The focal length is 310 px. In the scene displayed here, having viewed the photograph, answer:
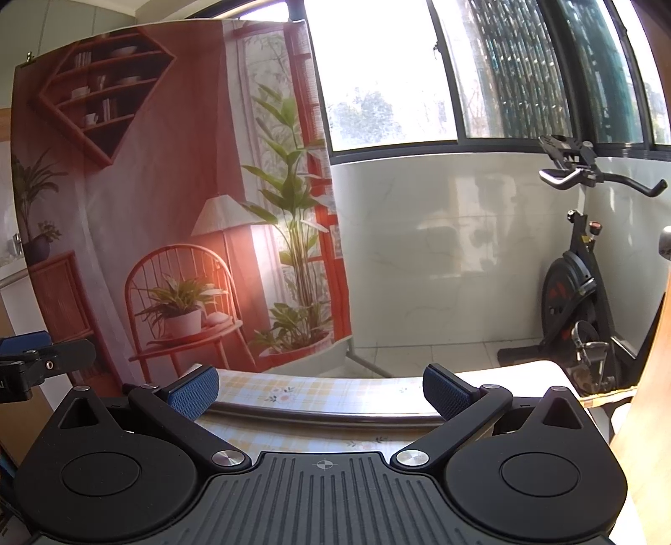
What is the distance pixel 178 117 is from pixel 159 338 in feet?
2.61

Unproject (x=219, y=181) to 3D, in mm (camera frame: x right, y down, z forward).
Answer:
(-360, -396, 1024)

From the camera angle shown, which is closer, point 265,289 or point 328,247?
point 265,289

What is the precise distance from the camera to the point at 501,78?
1179 mm

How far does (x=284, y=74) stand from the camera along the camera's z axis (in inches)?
40.93

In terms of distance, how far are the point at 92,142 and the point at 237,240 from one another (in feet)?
2.17

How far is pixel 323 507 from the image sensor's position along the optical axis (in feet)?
0.15

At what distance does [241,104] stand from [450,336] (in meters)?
1.48

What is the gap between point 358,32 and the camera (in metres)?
1.24

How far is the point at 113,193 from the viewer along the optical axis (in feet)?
2.76

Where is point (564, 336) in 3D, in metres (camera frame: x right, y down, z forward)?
(1.006, 0.178, 0.999)

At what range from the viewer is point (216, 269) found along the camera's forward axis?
1.09m

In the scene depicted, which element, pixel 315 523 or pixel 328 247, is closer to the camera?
pixel 315 523

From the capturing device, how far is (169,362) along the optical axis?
106.5 cm

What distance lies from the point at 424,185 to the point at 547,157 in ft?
2.20

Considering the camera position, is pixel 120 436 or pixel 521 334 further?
pixel 521 334

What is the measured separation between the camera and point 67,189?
2.442 feet
